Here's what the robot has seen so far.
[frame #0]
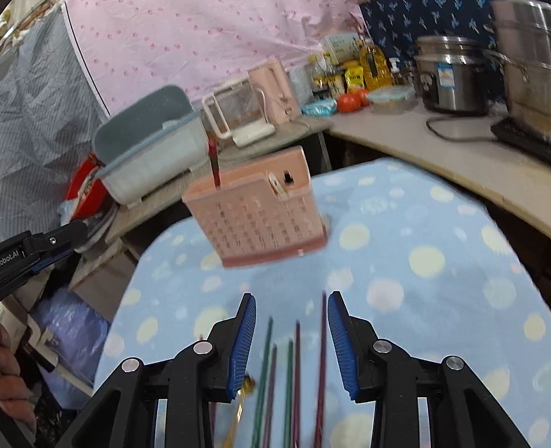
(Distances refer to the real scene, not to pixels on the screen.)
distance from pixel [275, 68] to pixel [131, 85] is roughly 58 cm
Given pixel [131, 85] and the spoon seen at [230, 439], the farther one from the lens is pixel [131, 85].
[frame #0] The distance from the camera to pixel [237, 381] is 7 cm.
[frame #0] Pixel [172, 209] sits 75 cm from the camera.
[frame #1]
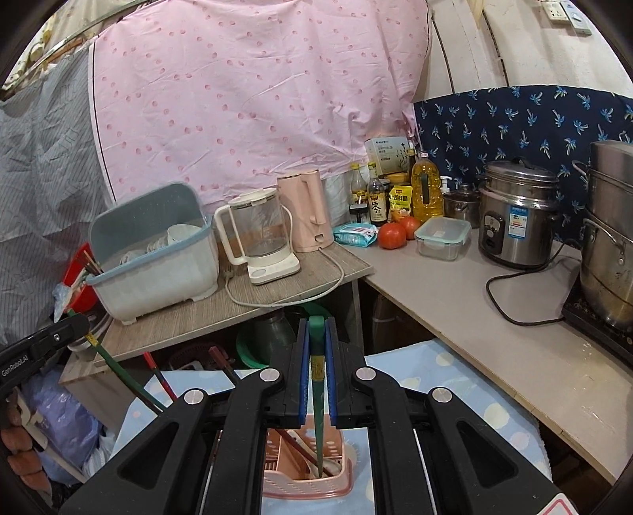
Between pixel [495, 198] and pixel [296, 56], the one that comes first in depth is pixel [495, 198].
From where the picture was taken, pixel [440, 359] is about 39 cm away.
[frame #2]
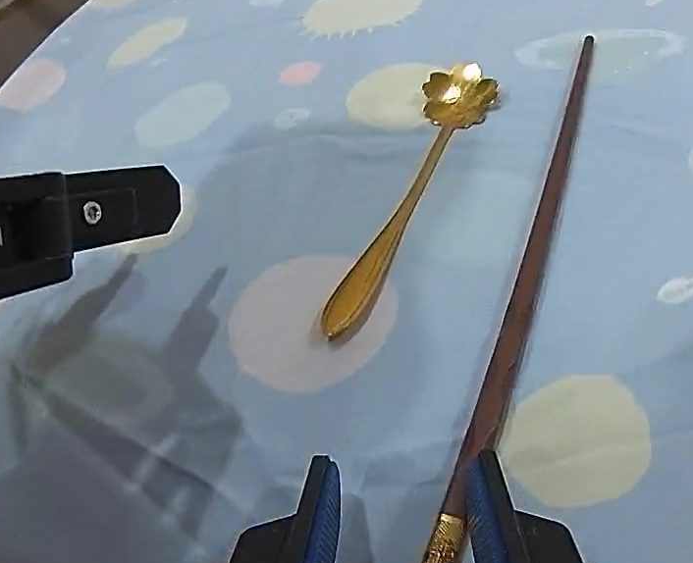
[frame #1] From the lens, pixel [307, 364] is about 9 cm away.
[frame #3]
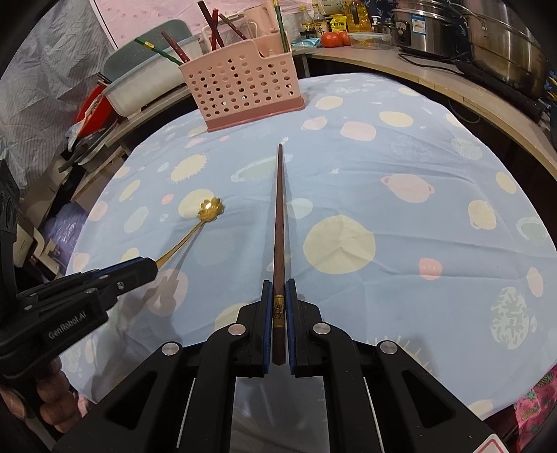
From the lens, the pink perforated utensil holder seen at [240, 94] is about 30 cm away.
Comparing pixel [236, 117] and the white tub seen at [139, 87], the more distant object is the white tub seen at [139, 87].
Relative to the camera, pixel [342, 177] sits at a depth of 20 cm.
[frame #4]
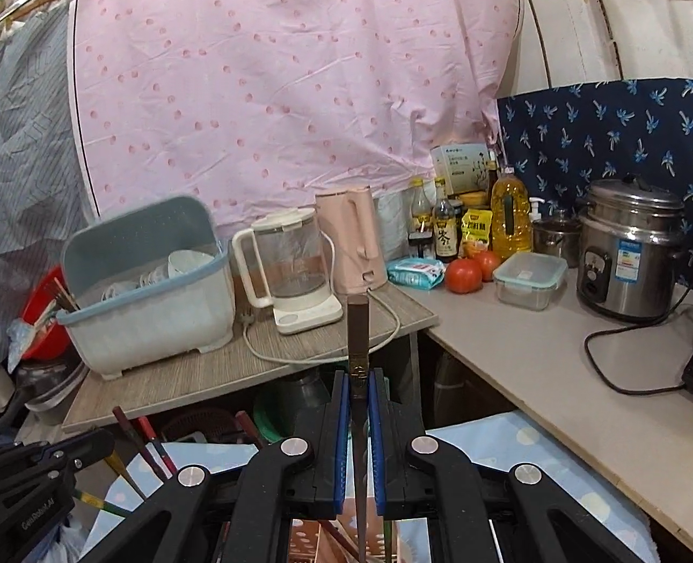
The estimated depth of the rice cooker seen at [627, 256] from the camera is 45 cm.
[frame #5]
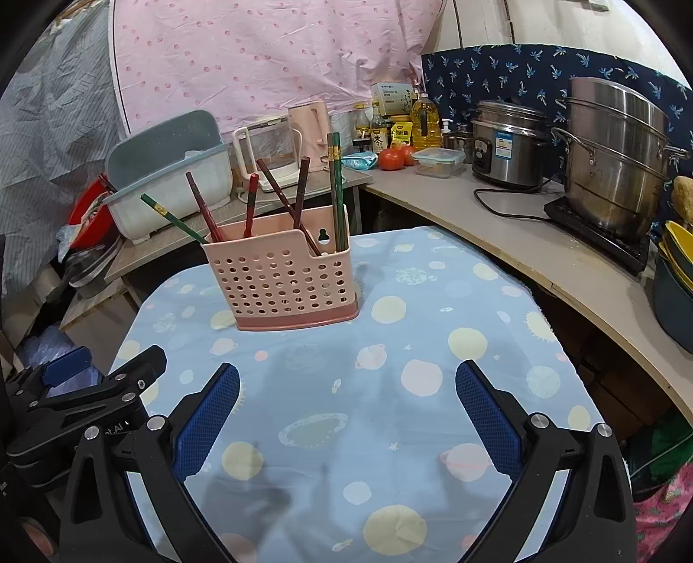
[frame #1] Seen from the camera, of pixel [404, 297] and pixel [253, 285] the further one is pixel [253, 285].
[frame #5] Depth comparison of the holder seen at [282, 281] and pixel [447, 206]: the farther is pixel [447, 206].
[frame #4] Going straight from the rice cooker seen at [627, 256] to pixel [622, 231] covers 5 cm.
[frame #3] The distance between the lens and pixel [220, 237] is 19 cm.
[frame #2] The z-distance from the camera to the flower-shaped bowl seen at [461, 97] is 21 cm.
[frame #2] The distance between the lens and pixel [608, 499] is 12 cm.
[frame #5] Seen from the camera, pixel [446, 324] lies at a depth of 35 cm.
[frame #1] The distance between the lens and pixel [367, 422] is 6 cm.
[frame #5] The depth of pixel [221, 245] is 30 cm.
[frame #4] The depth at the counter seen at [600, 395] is 36 cm.
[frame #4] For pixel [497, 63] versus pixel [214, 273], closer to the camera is pixel [214, 273].
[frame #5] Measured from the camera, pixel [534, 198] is 61 cm away.
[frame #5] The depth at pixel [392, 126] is 94 cm.
